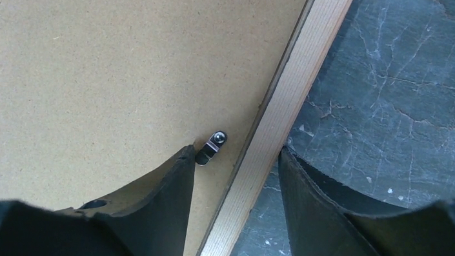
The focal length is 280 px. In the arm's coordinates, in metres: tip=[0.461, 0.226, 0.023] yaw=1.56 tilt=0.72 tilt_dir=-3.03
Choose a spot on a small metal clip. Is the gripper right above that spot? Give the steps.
Small metal clip: pixel (218, 138)
Spot straight below the gripper: (237, 149)
Gap right in the picture ≈ -0.011 m
Gap up in the picture ≈ 0.006 m
Picture right, in the arm's axes = (cos(yaw), sin(yaw)) = (cos(1.56), sin(1.56)) = (0.011, 1.000)
Picture up, in the arm's axes = (-sin(yaw), cos(yaw)) = (-1.000, 0.011)
Move = gap right * picture right + gap up * picture up = -0.011 * (0.011, 1.000) + 0.006 * (-1.000, 0.011) = (-0.006, -0.011) m
Target = tip + move = (0.461, 0.226) + (-0.006, -0.011) = (0.455, 0.215) m
Distance to move = sqrt((-0.006)^2 + (-0.011)^2) = 0.013 m
Lined up (within 0.02 m)? 0.013 < 0.02, so yes
